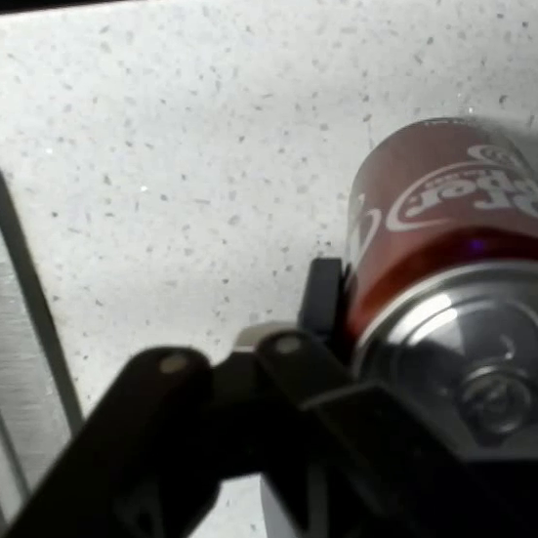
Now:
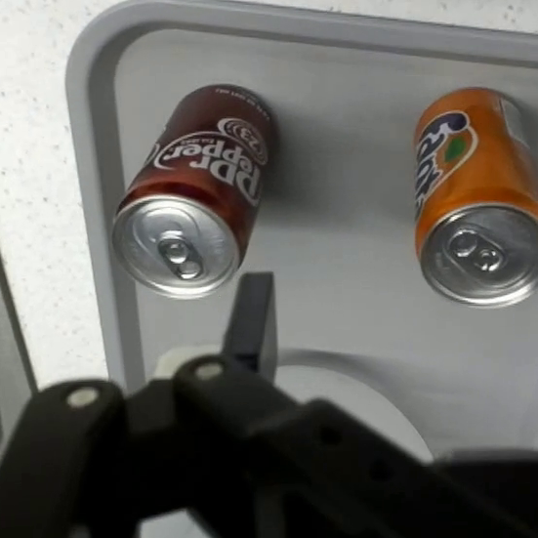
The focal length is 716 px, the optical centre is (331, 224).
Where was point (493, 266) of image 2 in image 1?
out of view
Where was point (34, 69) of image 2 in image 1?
hidden
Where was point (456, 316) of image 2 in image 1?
out of view
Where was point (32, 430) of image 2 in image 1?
on the gripper
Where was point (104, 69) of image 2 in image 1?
hidden
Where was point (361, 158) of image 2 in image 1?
out of view
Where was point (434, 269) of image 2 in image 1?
out of view
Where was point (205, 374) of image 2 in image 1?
on the gripper
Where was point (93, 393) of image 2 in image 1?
on the gripper
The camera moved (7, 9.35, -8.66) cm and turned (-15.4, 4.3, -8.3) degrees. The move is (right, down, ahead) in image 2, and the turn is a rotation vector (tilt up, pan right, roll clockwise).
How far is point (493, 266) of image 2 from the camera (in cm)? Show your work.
Same point in image 1: out of view, so can't triangulate
Depth ~ 29.1 cm
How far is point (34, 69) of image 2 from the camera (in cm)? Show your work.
Same point in image 1: hidden, so can't triangulate
Depth ~ 37.9 cm
